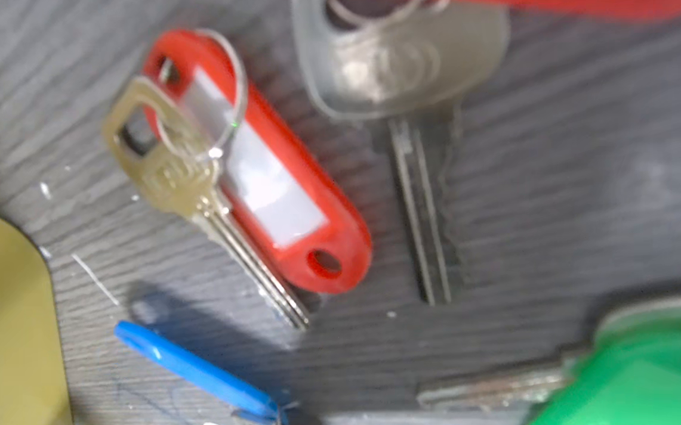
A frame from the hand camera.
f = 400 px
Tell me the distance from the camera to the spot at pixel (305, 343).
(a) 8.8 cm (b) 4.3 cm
(a)
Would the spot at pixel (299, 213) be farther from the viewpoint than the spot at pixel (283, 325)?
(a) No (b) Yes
(a)
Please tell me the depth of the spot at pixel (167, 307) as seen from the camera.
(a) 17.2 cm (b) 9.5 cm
(b)
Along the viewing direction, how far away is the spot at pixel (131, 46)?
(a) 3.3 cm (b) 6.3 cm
(b)
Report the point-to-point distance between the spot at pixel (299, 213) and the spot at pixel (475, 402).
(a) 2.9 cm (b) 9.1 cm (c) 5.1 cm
(c)
